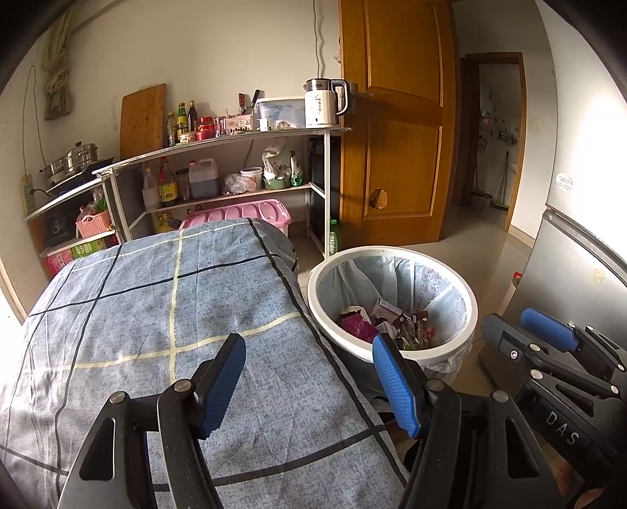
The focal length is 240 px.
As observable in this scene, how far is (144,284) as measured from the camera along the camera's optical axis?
1.096 ft

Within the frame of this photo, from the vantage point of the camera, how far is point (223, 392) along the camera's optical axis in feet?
0.270

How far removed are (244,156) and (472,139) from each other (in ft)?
8.321

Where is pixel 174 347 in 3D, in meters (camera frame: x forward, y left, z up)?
(0.236, 0.156, -0.085)

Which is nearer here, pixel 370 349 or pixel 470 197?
pixel 370 349

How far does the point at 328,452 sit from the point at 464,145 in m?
2.999

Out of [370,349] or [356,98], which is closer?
[370,349]

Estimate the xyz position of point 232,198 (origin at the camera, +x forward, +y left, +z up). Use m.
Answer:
(1.214, 0.427, 0.409)

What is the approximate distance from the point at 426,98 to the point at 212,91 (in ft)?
4.049

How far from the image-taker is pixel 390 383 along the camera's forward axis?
0.088 meters

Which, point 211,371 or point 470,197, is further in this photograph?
point 470,197

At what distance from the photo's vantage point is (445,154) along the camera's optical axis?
1205 mm

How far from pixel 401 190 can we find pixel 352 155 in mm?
387

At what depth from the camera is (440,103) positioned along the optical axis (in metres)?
1.017

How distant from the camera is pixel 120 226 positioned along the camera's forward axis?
2.865ft

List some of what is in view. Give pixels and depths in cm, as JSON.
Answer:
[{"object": "blue checked cloth", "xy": [165, 313], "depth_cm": 27.4}]

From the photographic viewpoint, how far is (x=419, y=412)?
6.2 centimetres

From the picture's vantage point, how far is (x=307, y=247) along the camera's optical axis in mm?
1490
